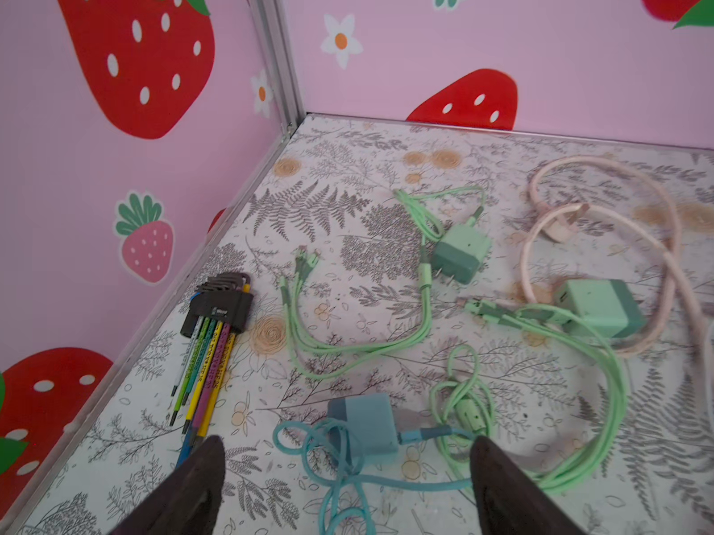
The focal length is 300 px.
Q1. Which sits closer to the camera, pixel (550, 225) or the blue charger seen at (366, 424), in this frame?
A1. That would be the blue charger seen at (366, 424).

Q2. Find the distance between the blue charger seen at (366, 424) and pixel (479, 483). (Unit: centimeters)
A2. My estimate is 13.0 cm.

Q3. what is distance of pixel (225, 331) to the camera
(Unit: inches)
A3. The depth is 10.2 in.

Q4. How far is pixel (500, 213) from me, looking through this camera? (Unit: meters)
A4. That's 0.336 m.

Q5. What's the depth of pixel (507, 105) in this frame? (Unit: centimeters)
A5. I'd say 41.8 cm.

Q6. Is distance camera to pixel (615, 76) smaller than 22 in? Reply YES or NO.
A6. YES.

